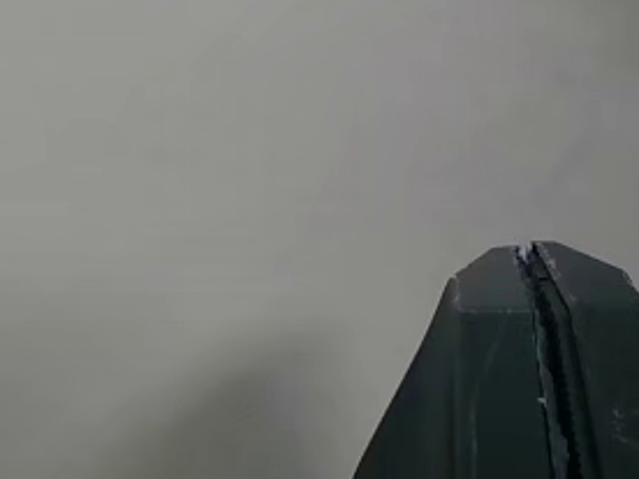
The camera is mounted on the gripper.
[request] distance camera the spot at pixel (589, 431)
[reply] 0.064 meters
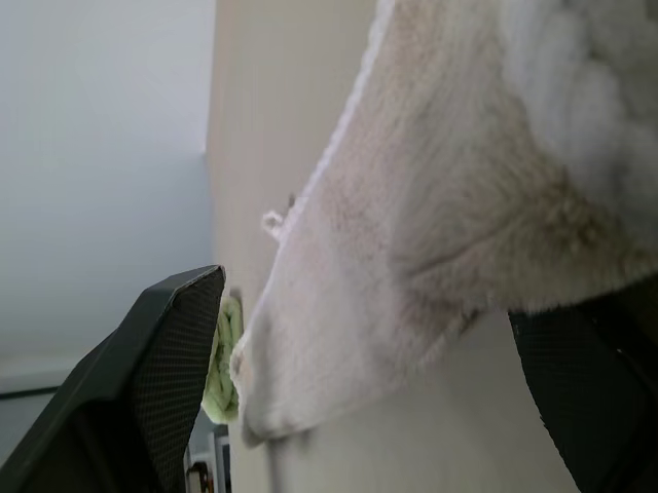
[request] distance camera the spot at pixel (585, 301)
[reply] 0.065 meters
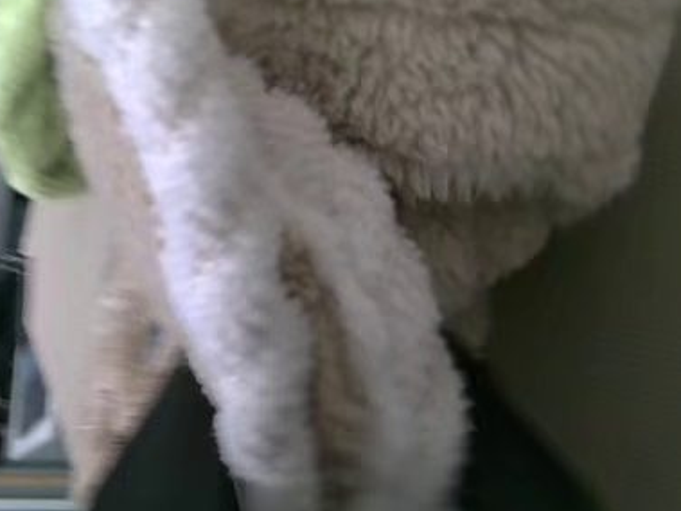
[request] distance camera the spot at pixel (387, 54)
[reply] 0.071 meters
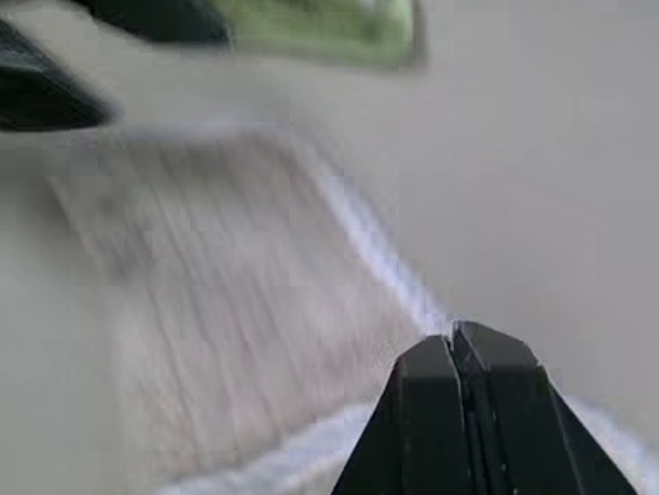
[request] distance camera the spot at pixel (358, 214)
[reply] 0.272 meters
